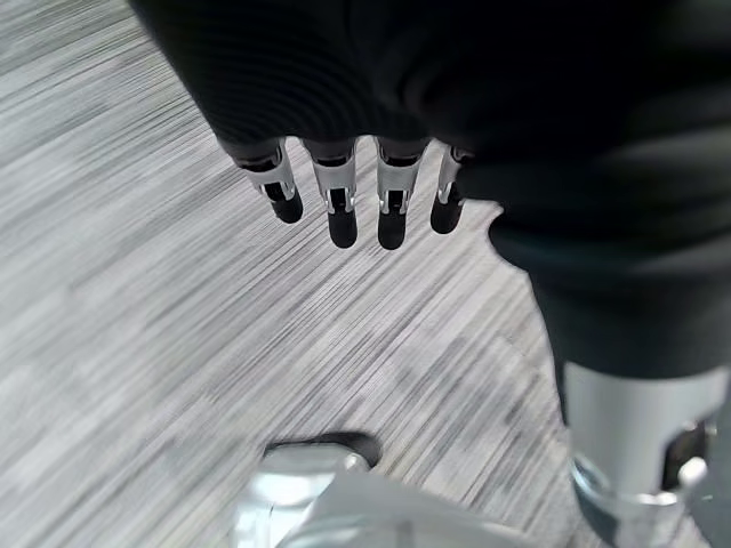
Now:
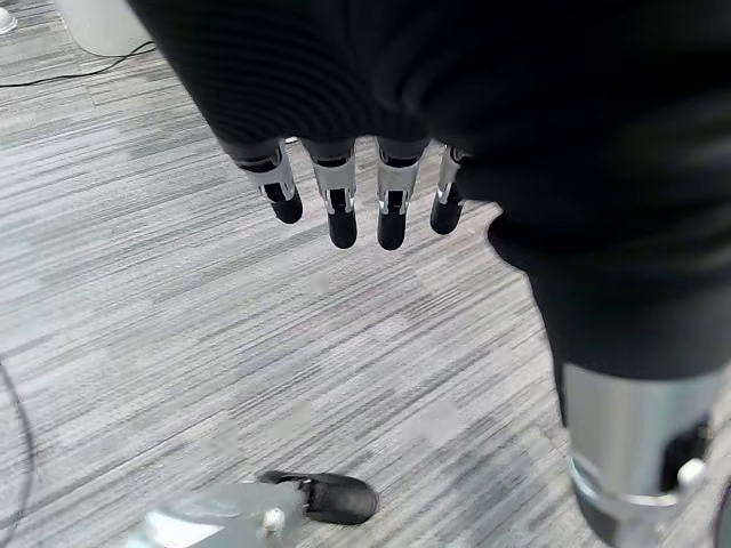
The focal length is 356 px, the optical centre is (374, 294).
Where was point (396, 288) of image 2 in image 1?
hidden
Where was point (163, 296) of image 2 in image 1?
[80, 277]
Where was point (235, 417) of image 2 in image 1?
[219, 398]
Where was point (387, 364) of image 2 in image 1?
[362, 308]
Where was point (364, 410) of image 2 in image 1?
[349, 357]
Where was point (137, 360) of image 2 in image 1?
[77, 363]
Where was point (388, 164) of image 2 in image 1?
on the gripper
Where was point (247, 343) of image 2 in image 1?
[205, 316]
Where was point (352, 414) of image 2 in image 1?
[338, 365]
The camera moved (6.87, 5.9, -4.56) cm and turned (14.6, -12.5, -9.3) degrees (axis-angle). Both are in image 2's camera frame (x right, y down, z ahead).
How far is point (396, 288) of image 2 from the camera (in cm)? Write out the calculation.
Same point in image 1: hidden, so can't triangulate
Depth: about 68.5 cm
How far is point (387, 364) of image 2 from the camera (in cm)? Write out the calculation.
Same point in image 1: (362, 308)
Lens distortion: small
Without the rotation = (362, 308) rotated by (-14.6, 12.5, 9.3) degrees = (432, 407)
Disparity in x = 432 - 387 = 45 px
Pixels from centre = 432 - 374 = 58 px
Depth = (focal length * move right - pixels from centre * move ahead) / disparity = (356 * 6.87 - 58 * (-4.56)) / 45 = (2445.72 - (-264.48)) / 45 = 2710.2 / 45 = 60.2 cm
